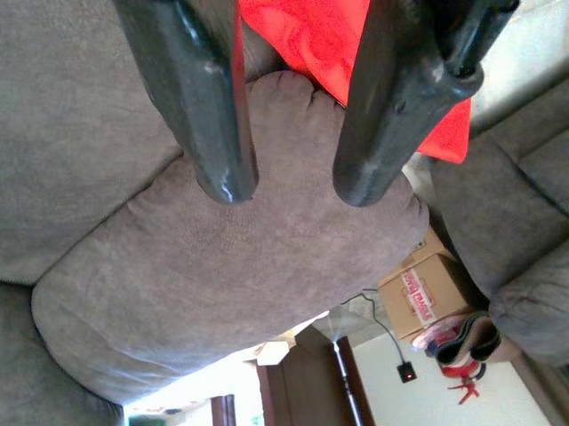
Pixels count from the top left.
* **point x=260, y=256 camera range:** 354 millimetres
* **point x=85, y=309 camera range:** 455 millimetres
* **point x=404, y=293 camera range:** 1085 millimetres
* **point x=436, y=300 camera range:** 1008 millimetres
